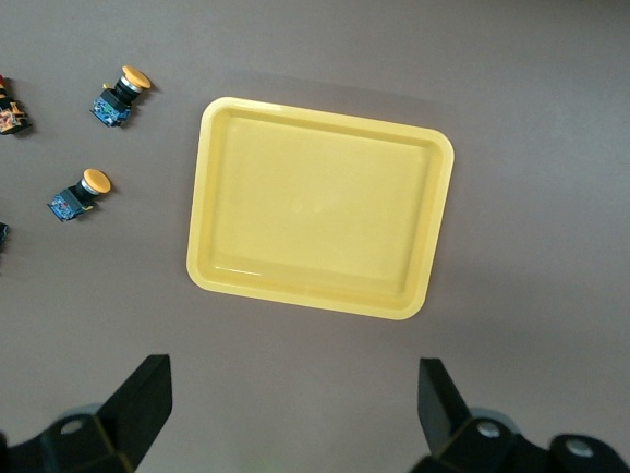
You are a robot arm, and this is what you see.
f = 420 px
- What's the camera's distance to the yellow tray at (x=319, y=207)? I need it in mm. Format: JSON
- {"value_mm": 594}
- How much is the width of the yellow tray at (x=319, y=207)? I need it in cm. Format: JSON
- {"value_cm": 33.7}
